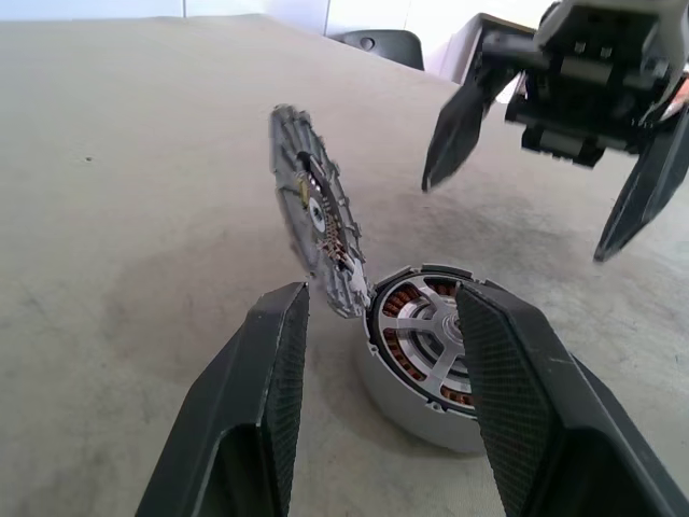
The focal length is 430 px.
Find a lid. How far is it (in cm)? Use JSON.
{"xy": [314, 204], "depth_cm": 15.6}
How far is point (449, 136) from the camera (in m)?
0.202
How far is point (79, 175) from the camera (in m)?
0.264
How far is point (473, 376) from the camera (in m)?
0.097
